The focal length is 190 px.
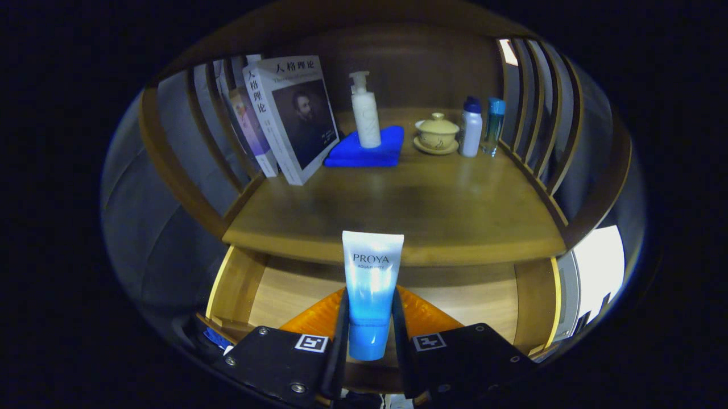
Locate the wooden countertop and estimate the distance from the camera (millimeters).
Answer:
(397,211), 239 millimeters

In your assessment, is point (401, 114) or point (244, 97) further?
point (401, 114)

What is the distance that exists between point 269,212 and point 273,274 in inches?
5.85

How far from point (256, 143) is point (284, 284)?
30.9 centimetres

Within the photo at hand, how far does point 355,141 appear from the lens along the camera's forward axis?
14.03 inches

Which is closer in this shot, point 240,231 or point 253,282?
point 240,231

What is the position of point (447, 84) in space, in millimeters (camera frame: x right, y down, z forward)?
(172, -320, 286)

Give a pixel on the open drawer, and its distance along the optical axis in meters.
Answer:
(284, 290), 0.288 meters

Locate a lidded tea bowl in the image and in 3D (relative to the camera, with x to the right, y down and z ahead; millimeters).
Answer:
[436, 133], at (114, -152, 276)

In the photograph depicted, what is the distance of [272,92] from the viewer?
7.23 inches

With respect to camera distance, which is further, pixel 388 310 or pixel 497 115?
pixel 497 115

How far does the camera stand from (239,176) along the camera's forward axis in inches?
11.27

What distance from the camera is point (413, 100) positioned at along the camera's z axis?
1.108 feet

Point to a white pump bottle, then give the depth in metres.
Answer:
[365,110], 0.282 metres

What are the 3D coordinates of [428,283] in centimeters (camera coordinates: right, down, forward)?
(9.5, 13.2, 26.8)

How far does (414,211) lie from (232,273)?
1.021ft

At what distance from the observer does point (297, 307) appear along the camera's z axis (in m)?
0.264

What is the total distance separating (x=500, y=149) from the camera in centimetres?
32.0

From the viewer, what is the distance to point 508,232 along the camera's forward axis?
0.185 metres

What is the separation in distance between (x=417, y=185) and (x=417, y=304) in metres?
0.207

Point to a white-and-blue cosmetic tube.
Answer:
(370, 283)

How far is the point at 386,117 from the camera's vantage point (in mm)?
386

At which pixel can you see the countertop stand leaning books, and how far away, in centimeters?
[289, 113], 23.3 centimeters
